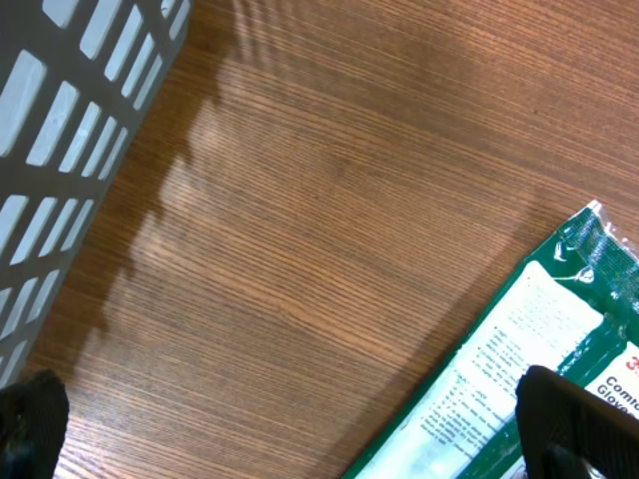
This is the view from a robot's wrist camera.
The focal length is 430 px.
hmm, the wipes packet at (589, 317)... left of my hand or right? Right.
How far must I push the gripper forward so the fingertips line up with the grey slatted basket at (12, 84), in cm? About 3.6 centimetres.
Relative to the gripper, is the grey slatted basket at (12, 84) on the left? Yep.
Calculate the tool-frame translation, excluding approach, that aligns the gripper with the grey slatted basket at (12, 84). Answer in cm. 6.6 centimetres left / 6.1 centimetres up.
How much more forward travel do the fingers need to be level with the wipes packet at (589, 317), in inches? About 5.2 inches.
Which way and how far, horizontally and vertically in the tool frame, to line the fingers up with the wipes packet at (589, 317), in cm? 17.2 centimetres right / 7.7 centimetres down.
